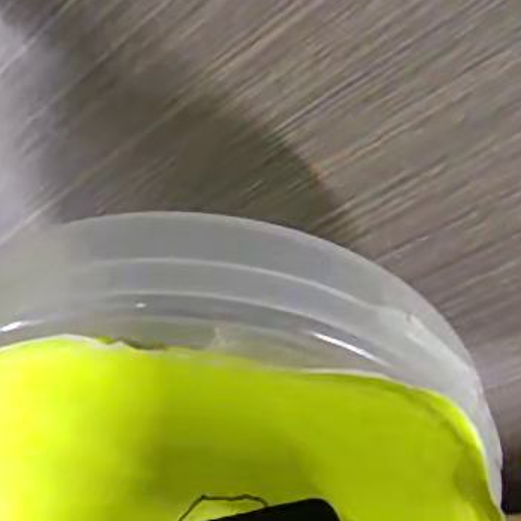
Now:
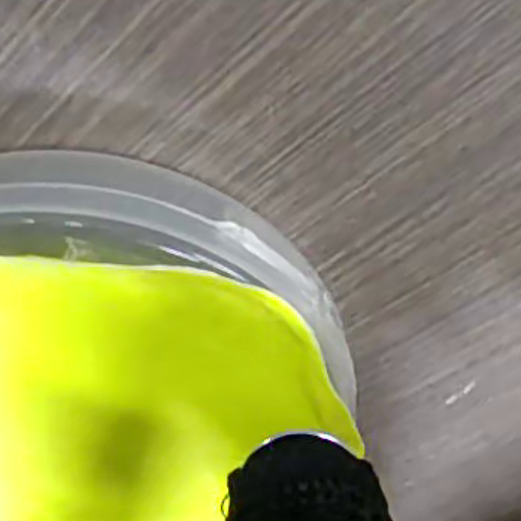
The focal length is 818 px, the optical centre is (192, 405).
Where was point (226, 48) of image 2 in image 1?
[260, 14]
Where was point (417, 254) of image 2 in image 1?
[417, 210]
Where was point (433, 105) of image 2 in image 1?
[438, 80]
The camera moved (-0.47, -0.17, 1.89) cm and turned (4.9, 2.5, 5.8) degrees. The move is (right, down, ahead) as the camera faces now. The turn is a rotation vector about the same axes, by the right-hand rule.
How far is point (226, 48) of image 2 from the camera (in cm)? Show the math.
In image 1: (260, 14)
Lens distortion: small
With the camera's turn undone = (260, 14) rotated by (-4.9, -2.5, -5.8) degrees = (188, 94)
Shift in y = 94 - 48 = 46 px
Pixels from centre = 94 - 405 = -311 px
Depth = (focal length · move down - pixels from centre · move ahead) / shift = (818 · (-0.17) - (-311) · 1.89) / 46 = (-139.06 - (-587.79)) / 46 = 448.73 / 46 = 9.8 cm
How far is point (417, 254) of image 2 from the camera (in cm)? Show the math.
In image 1: (417, 210)
Lens distortion: small
With the camera's turn undone = (417, 210) rotated by (-4.9, -2.5, -5.8) degrees = (359, 265)
Shift in x = 359 - 417 = -58 px
Pixels from centre = 359 - 192 = 167 px
Depth = (focal length · move right - pixels from centre · move ahead) / shift = (818 · (-0.47) - 167 · 1.89) / (-58) = (-384.46 - 315.63) / (-58) = -700.09 / (-58) = 12.1 cm
